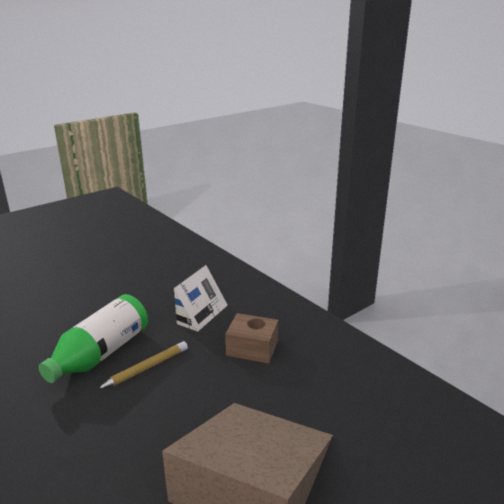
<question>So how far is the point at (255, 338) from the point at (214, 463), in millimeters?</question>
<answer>247</answer>
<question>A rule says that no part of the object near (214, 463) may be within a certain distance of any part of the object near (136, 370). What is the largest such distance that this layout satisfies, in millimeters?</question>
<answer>130</answer>
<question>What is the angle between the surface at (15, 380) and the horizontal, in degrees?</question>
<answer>0</answer>
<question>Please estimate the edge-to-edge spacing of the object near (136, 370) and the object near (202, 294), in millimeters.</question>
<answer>43</answer>
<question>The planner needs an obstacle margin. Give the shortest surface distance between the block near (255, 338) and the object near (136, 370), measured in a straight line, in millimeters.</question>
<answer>59</answer>
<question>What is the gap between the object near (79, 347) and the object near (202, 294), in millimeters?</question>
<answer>48</answer>
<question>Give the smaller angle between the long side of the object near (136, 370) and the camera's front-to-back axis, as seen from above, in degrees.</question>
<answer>49</answer>
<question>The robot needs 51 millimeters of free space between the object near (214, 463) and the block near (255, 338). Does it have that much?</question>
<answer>yes</answer>
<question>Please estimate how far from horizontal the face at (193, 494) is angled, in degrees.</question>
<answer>90</answer>
